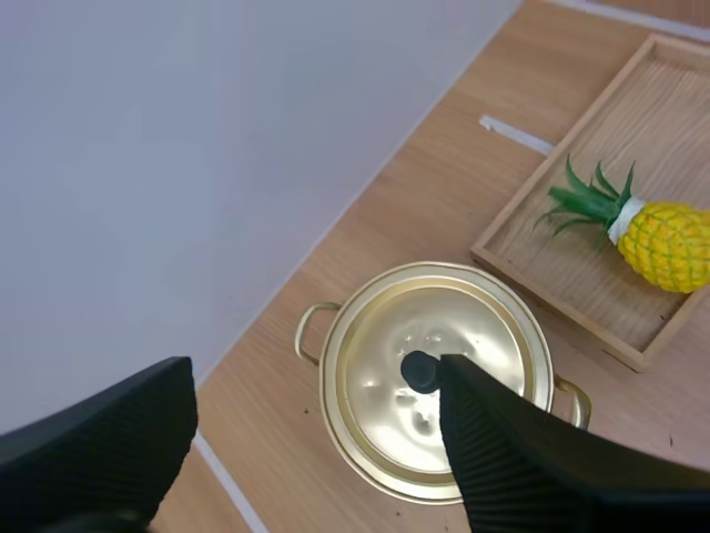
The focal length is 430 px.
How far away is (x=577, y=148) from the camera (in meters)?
0.395

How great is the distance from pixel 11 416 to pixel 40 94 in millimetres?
248

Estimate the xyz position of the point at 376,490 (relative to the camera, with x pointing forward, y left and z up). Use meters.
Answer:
(0.366, -0.014, -0.196)

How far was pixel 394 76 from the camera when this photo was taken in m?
0.413

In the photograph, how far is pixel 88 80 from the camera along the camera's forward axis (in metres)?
0.241

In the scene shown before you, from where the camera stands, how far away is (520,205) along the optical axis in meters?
0.386

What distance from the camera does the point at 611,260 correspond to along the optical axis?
351 mm

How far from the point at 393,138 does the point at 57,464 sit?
439 millimetres

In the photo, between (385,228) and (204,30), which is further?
(385,228)

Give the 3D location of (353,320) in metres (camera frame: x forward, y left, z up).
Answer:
(0.346, 0.006, -0.048)

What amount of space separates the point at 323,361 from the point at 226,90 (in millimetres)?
213

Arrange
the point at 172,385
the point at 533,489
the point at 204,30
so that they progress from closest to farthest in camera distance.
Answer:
the point at 533,489 → the point at 172,385 → the point at 204,30

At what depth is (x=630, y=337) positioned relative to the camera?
12.89 inches

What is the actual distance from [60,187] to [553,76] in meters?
0.444

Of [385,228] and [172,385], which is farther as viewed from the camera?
[385,228]

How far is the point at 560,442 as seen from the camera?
6.7cm

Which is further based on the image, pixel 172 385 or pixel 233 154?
pixel 233 154

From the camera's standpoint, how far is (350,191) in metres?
0.465

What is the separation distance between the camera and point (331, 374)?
1.107 ft

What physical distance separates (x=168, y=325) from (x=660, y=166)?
450 millimetres

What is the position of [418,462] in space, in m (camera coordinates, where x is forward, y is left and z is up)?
(0.297, -0.040, -0.140)

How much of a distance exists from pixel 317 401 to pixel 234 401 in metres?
0.096

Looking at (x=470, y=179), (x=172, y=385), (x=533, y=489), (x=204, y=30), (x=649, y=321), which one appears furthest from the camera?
(x=470, y=179)
